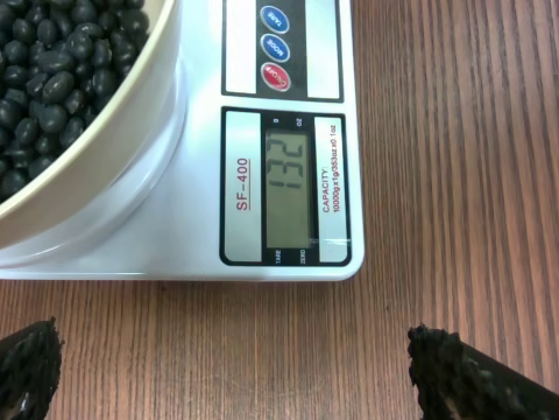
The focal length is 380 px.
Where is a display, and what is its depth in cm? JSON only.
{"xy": [285, 153], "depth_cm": 16.3}
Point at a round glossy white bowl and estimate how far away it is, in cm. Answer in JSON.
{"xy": [105, 145], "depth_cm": 8.1}
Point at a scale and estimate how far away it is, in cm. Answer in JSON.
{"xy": [232, 205], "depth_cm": 15.6}
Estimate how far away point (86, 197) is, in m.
0.093
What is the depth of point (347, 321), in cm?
17.1
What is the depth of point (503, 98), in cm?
19.1
